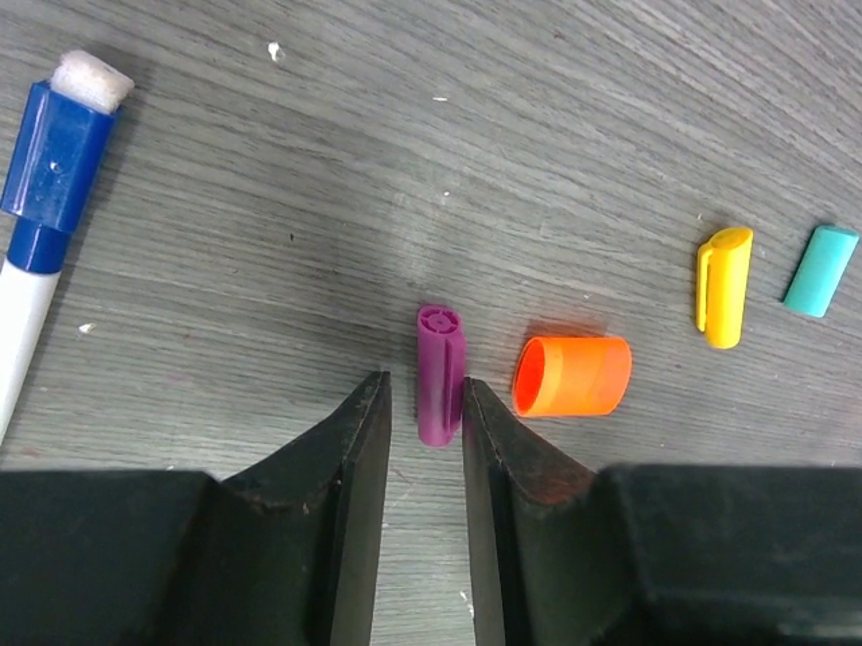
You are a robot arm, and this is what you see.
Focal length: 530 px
For a two-finger grasp, how wide is the purple pen cap near (438, 323)? (Unit: inches) Answer in a sentence.
The purple pen cap near (438, 323) has a width of 0.5 in.
ok so the teal cap near (830, 248) and the purple pen cap near (438, 323), which one is further away from the camera in this shot
Answer in a sentence.
Given the teal cap near (830, 248) and the purple pen cap near (438, 323), the farther one from the lens is the teal cap.
How broad is the orange cap near (573, 376)? (Unit: inches) Answer in a sentence.
The physical width of the orange cap near (573, 376) comes out to 1.3 in.
Straight-line distance, the orange cap near (573, 376) to the teal cap near (830, 248)? (Unit: inches) Answer in a sentence.
The vector from the orange cap near (573, 376) to the teal cap near (830, 248) has a length of 4.1 in.
